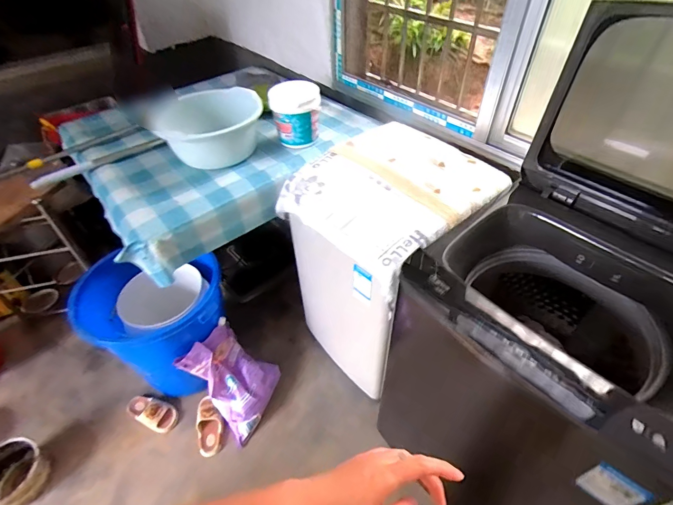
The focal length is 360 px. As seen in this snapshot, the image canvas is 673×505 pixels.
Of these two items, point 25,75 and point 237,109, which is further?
point 25,75

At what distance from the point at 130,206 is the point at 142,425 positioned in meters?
0.859

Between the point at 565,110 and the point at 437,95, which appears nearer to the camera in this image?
the point at 565,110

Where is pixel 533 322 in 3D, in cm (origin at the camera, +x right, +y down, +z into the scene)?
(61.1, 21.5, 112.7)

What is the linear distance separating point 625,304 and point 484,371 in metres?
0.445

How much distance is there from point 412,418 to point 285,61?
74.37 inches

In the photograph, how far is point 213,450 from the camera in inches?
53.23

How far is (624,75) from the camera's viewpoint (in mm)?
935

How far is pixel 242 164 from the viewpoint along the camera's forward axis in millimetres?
1222

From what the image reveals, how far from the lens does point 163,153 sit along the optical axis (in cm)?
126.8

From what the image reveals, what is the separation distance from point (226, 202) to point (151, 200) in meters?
0.255

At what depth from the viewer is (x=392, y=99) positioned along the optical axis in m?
1.410

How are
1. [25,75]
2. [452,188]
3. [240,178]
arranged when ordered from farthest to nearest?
[25,75]
[240,178]
[452,188]

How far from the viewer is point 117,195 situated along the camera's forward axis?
3.681ft

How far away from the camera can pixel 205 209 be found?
1082mm

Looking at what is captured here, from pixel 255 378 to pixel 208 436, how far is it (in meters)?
0.273

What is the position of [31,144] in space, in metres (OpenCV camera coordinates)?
(-1.435, -0.506, 1.713)

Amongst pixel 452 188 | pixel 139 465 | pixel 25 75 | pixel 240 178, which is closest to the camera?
pixel 452 188

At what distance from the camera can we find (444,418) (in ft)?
3.880

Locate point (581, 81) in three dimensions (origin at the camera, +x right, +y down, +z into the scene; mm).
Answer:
(654, -458, 973)

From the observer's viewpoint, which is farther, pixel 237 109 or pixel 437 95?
pixel 437 95

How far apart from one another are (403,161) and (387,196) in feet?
0.538

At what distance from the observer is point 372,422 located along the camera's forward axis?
1.427m
